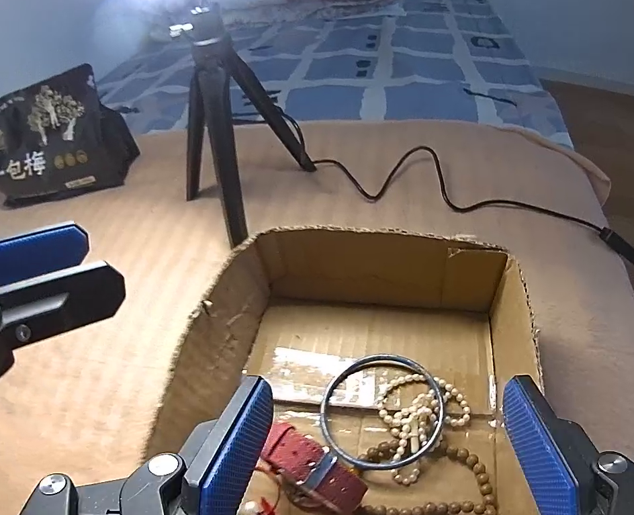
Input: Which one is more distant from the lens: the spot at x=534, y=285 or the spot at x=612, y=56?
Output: The spot at x=612, y=56
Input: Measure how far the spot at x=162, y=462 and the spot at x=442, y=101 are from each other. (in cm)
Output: 55 centimetres
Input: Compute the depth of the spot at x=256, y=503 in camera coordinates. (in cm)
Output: 20 centimetres
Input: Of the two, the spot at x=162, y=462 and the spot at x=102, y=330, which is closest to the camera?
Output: The spot at x=162, y=462
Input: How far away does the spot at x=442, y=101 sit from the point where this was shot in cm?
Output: 52 centimetres
